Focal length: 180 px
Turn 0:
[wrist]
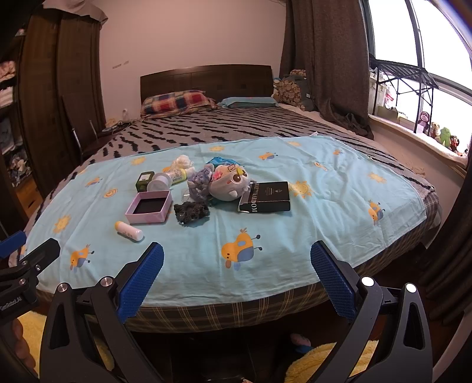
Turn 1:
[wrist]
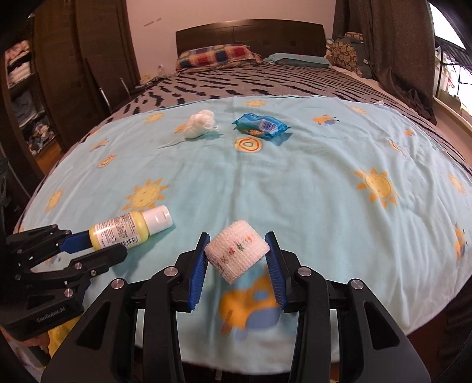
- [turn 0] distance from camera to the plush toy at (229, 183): 30.4 centimetres
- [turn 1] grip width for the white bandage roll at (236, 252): 3.1 centimetres
